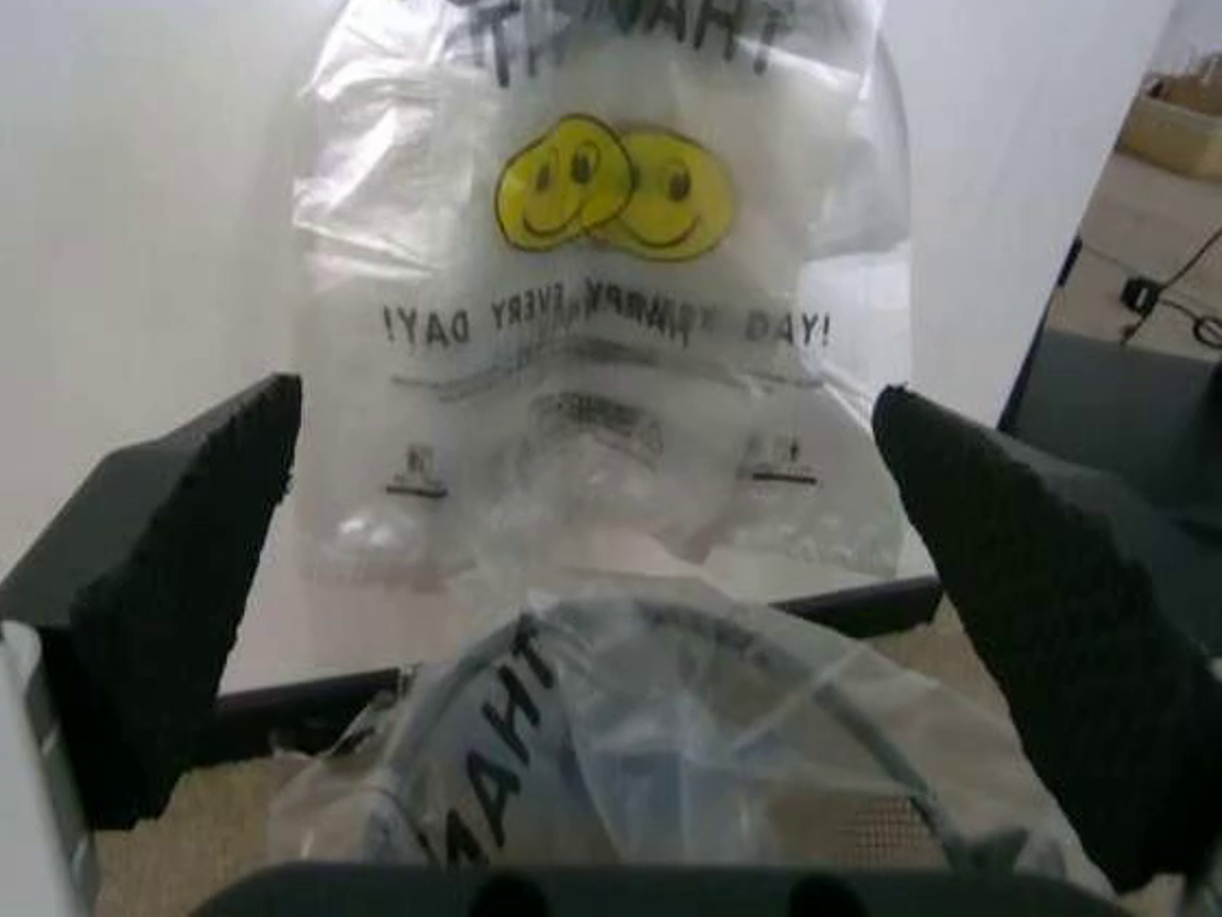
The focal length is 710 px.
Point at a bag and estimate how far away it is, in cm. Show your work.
Location: (603, 186)
Edge pixels: (297, 226), (906, 222)
Size in pixels = sqrt((906 - 297)^2 + (226 - 222)^2) = 609 px
Real size ≈ 34.9 cm
Depth = focal length * real size / size in pixels = 710 * 34.9 / 609 = 40.7 cm
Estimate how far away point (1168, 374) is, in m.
1.242
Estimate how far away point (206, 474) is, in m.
0.096
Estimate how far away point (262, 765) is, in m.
0.570
